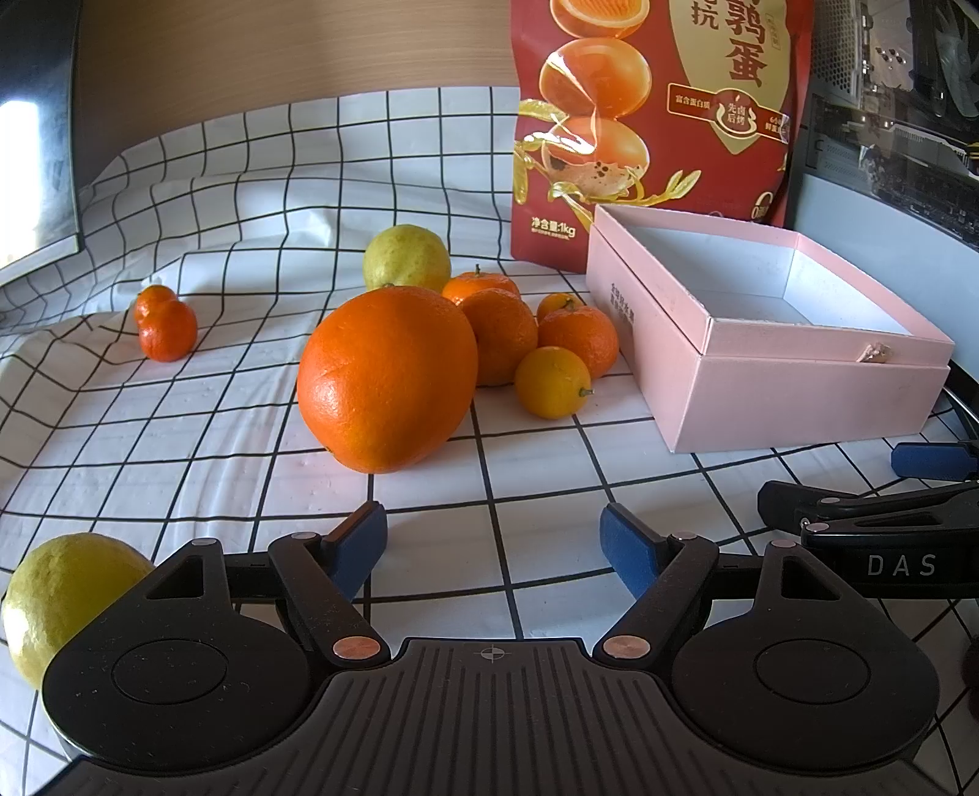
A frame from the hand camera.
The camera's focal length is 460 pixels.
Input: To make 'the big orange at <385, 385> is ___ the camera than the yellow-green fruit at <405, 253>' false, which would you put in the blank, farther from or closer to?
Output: farther from
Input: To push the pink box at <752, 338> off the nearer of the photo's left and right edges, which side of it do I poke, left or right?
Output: left
